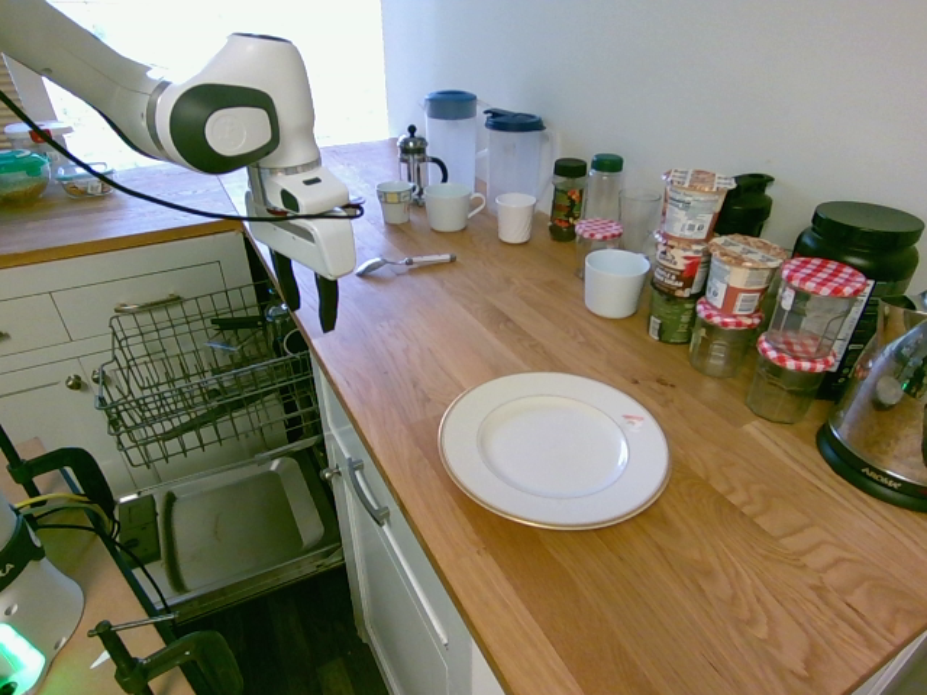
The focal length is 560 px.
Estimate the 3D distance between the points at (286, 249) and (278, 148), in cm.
14.6
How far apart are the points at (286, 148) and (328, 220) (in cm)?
9.0
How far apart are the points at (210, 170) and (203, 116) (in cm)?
5.3
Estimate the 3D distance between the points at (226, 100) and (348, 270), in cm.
21.7
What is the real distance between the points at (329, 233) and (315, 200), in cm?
4.0
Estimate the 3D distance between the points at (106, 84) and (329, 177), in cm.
23.4
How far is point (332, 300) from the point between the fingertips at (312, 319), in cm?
7.4
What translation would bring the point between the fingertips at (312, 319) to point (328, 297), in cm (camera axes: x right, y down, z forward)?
3.8, -2.5, -6.5
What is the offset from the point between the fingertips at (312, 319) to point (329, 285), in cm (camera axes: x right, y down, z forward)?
4.2, -3.9, -7.4
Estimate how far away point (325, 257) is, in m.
0.65
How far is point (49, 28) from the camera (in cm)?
50.8
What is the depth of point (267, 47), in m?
0.57
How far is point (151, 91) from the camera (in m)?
0.56
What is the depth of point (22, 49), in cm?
49.7
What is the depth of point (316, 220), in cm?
63.5
